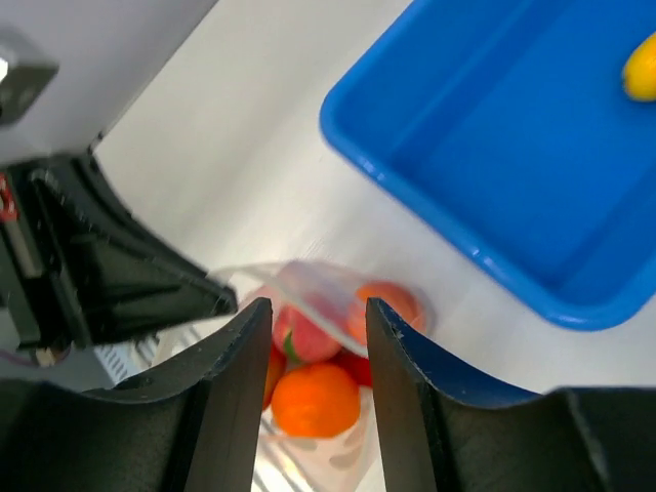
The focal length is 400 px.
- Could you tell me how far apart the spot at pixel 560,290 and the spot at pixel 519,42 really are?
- I'd say 0.290 meters.
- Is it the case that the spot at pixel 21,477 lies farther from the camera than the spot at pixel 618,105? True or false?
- false
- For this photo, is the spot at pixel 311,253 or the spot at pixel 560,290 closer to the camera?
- The nearer one is the spot at pixel 560,290.
